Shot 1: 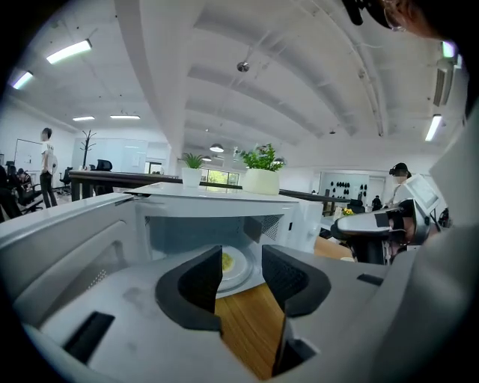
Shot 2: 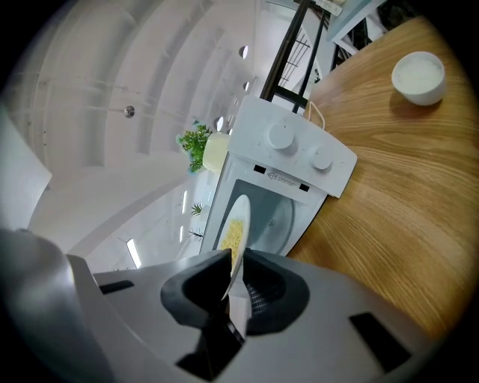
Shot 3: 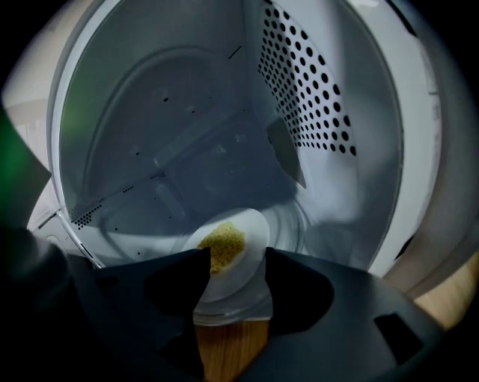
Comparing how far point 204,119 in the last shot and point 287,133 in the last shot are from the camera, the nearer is point 287,133 in the last shot.
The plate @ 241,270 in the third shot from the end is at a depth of 25.5 cm.
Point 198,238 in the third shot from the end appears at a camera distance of 39.2 cm.
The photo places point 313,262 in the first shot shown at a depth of 6.4 cm.
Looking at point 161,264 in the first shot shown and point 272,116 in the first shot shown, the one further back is point 272,116 in the first shot shown.
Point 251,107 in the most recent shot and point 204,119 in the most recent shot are 8.4 cm apart.
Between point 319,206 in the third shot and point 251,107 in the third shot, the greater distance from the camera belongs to point 251,107 in the third shot.
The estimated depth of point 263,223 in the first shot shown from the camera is 32.6 cm.
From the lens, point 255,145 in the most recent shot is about 23.5 cm away.
